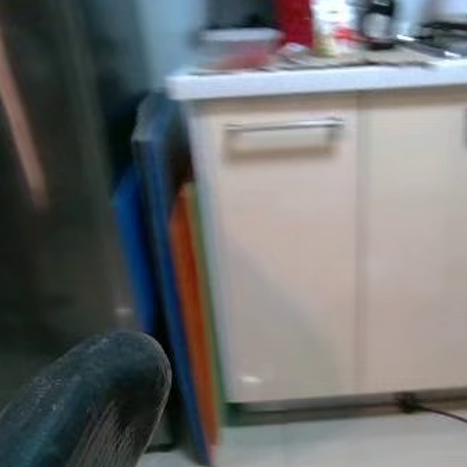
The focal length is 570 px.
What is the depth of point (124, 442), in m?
0.085
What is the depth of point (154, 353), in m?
0.097
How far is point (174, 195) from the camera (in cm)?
97.3
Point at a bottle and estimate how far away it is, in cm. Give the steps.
Position in the image: (378, 10)
Edges: (361, 11), (394, 13)
Apparent size = √((394 - 361)² + (13 - 11)²) = 33 px
Physical size ≈ 7.3 cm
Distance from the camera = focal length · physical size / apparent size = 570 · 7.3 / 33 = 126.1 cm
